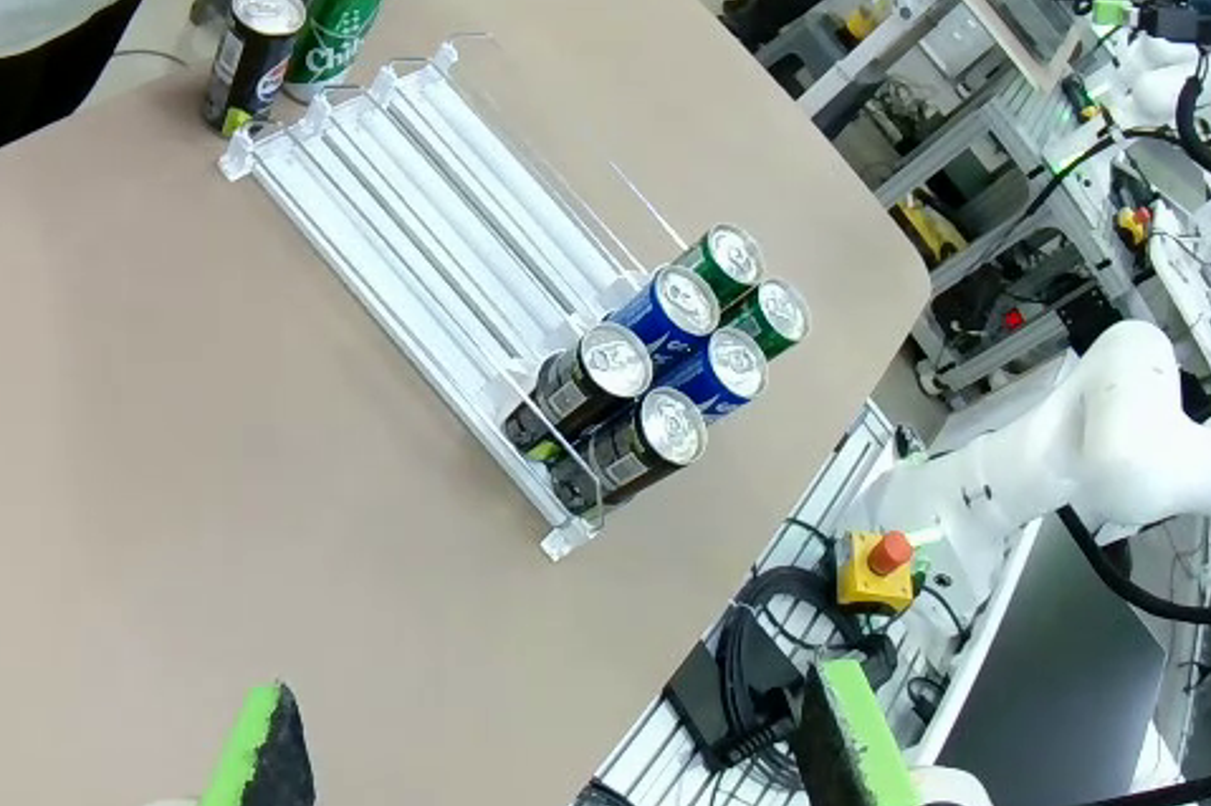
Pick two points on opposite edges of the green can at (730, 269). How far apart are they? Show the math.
Physical size: about 5.0 cm
Edge pixels: (703, 238), (749, 292)
Apparent size = sqrt((749 - 703)^2 + (292 - 238)^2) = 71 px
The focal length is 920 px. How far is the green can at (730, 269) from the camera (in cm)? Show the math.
Depth = focal length * physical size / apparent size = 920 * 5.0 / 71 = 64.8 cm
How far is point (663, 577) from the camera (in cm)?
67.7
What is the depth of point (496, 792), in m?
0.556
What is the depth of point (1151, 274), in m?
1.782
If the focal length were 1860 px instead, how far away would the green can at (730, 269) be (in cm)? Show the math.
Depth = focal length * physical size / apparent size = 1860 * 5.0 / 71 = 131.0 cm
